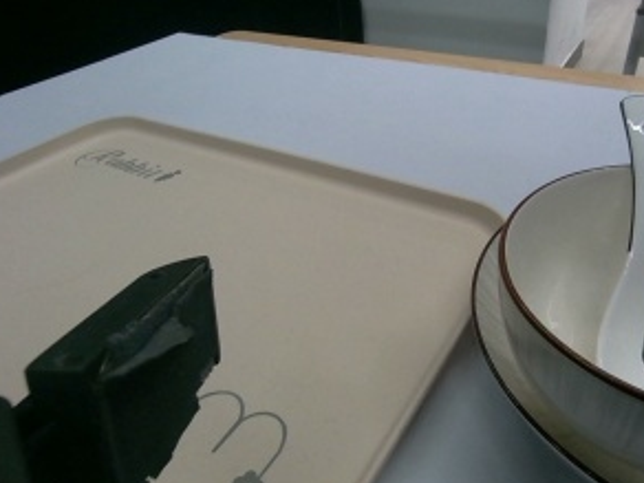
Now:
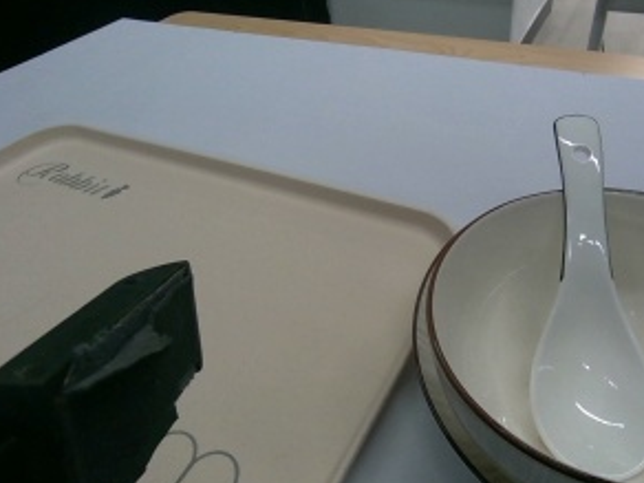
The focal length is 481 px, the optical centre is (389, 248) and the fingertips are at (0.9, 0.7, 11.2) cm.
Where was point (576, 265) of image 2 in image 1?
out of view
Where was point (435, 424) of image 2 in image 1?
[498, 389]
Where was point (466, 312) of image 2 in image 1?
[532, 282]
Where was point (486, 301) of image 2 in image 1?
[549, 273]
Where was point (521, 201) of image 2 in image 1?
[588, 173]
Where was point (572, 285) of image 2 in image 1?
[640, 261]
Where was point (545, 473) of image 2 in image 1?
[635, 408]
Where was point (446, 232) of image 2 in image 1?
[495, 223]
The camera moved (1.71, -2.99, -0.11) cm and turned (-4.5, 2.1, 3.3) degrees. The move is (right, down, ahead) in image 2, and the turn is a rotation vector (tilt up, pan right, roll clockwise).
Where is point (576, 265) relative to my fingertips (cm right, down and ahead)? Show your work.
In image 1: out of view, so can't triangulate
Depth by eye ≈ 18.2 cm
Right of the camera = (x - centre x) × depth / focal length = (576 - 389) × 18.2 / 481 = 7.1 cm
Down from the camera = (y - centre y) × depth / focal length = (265 - 248) × 18.2 / 481 = 0.6 cm
Offset = (right, down, depth) - fingertips = (7.1, 0.6, 18.2) - (0.9, 0.7, 11.2) = (6.2, -0.1, 7.0) cm
Between the fingers? no
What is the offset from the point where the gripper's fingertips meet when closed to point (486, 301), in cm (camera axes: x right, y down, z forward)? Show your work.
In image 1: (549, 273)
Lens distortion: small
Corrected for the turn = (549, 273) rotated by (4.5, -2.1, -3.3) degrees = (530, 227)
Shift in y = 227 - 301 = -74 px
Pixels from centre = 227 - 248 = -21 px
Depth = (focal length × move down - pixels from centre × move ahead) / shift = (481 × (-2.99) - (-21) × (-0.11)) / (-74) = (-1438.19 - 2.31) / (-74) = -1440.5 / (-74) = 19.5 cm
Right of the camera = (x - centre x) × depth / focal length = (486 - 389) × 19.5 / 481 = 3.9 cm
Down from the camera = (y - centre y) × depth / focal length = (301 - 248) × 19.5 / 481 = 2.1 cm
Offset = (right, down, depth) - fingertips = (3.9, 2.1, 19.5) - (0.9, 0.7, 11.2) = (3.0, 1.4, 8.3) cm
Between the fingers? no
